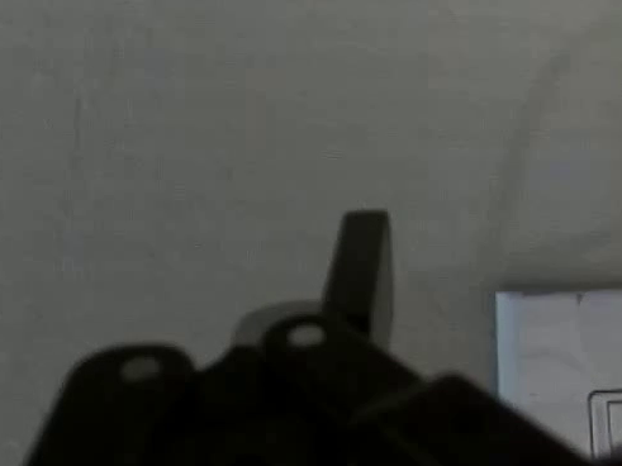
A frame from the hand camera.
Straight-line distance, the surface at <608, 71> to the surface at <465, 141>: 49 mm.
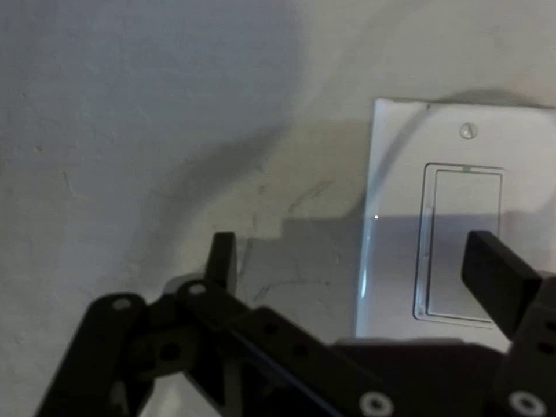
Straight-line distance, the surface at <167, 153> to the surface at <21, 196>: 78 mm.
